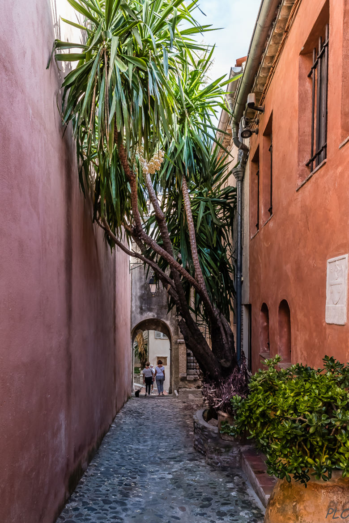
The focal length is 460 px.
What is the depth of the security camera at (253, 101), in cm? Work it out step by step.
Edges: (249, 93), (262, 112)
Physical size: about 33.9 cm
Apparent size = sqrt((262 - 249)^2 + (112 - 93)^2) = 23 px
Depth = focal length * physical size / apparent size = 460 * 33.9 / 23 = 678.0 cm
